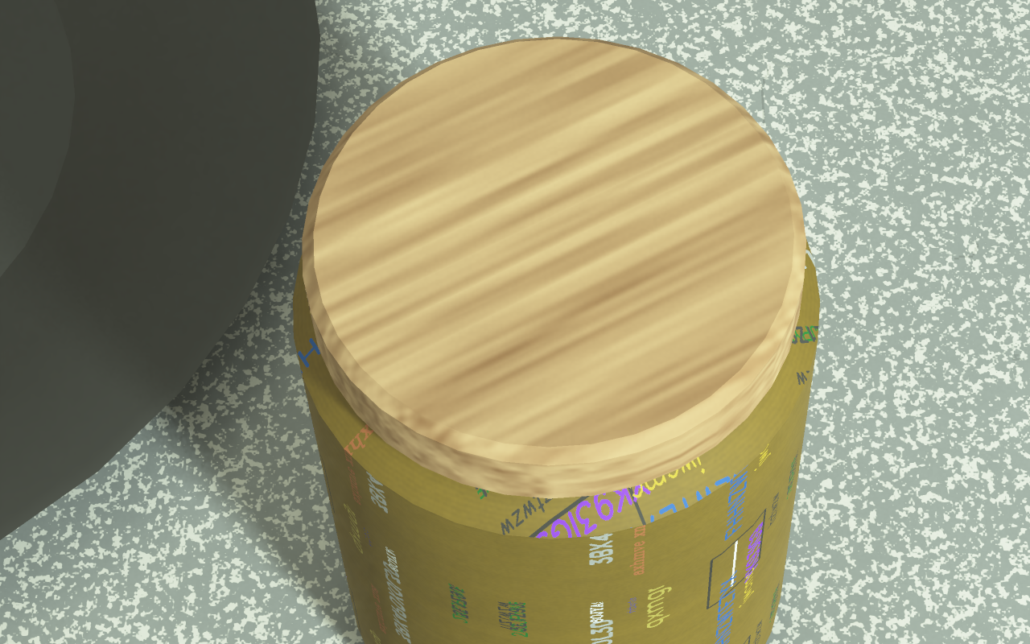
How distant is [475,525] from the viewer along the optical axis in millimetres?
382

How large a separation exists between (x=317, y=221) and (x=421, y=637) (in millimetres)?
86

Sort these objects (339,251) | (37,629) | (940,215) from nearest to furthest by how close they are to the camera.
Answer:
(339,251) → (37,629) → (940,215)

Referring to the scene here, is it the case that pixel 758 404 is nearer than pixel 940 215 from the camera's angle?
Yes

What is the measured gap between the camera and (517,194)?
15.29 inches

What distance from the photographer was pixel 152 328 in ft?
1.66

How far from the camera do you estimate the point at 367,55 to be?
1.833ft

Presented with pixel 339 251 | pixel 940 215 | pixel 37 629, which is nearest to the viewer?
pixel 339 251

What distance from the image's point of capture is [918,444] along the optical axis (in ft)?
1.66

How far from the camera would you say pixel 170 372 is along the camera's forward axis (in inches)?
19.61

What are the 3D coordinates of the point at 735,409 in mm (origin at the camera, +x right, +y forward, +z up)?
(33, 375, -13)

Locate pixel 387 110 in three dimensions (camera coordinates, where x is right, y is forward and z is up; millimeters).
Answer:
(-20, 397, 34)

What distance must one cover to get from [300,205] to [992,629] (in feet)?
0.56

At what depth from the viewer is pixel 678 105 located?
39.6cm

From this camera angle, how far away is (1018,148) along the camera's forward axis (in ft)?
1.77

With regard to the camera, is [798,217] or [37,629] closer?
[798,217]

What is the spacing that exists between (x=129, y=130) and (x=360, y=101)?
51mm

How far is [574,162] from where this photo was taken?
15.39 inches

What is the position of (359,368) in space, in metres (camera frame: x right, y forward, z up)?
(-0.023, 0.374, -0.007)

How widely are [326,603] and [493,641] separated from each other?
8.0 centimetres

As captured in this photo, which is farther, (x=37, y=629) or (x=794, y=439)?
(x=37, y=629)

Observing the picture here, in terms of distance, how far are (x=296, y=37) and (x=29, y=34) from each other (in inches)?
2.57

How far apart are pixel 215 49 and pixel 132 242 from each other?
50 mm
